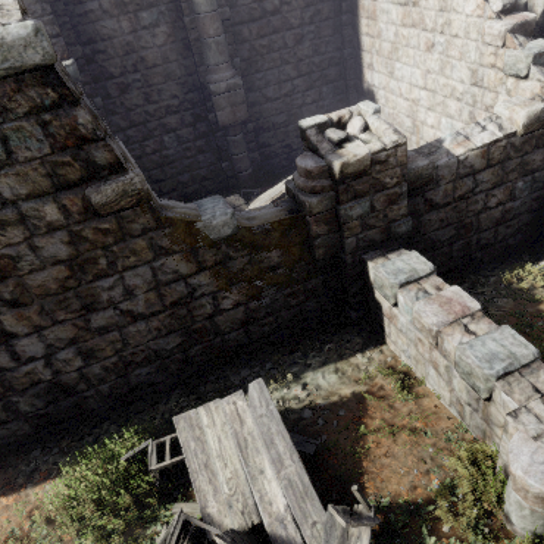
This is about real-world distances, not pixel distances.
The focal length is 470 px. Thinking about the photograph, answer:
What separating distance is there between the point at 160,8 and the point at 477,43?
884cm

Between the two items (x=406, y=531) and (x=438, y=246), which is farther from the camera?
(x=438, y=246)

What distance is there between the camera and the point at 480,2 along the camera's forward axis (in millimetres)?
10196

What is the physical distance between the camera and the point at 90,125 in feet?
21.0

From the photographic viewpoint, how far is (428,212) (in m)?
8.88

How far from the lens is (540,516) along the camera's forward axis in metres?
4.69

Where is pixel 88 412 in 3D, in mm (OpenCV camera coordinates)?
(-3175, 2512, 8559)

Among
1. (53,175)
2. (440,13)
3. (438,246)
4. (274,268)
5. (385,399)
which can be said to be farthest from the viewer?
(440,13)

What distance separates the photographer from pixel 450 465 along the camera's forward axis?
6.05 metres

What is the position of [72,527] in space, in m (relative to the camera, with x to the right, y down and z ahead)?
(-2.72, 3.55, 6.61)

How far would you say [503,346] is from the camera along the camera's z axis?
19.0ft

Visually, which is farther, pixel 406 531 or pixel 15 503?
pixel 15 503

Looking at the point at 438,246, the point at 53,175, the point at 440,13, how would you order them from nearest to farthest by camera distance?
1. the point at 53,175
2. the point at 438,246
3. the point at 440,13

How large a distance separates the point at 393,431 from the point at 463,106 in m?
8.68

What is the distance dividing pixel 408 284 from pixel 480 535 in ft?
12.0

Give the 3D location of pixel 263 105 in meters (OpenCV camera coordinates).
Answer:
(-0.16, -5.57, 16.49)

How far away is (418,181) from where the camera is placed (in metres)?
8.35

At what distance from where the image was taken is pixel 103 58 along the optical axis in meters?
14.5

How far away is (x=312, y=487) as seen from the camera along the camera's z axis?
5882 mm

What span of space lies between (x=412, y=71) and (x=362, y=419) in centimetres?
1033

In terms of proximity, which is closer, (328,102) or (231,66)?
(231,66)

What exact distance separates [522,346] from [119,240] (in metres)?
5.81

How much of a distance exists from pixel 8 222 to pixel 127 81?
9686 mm
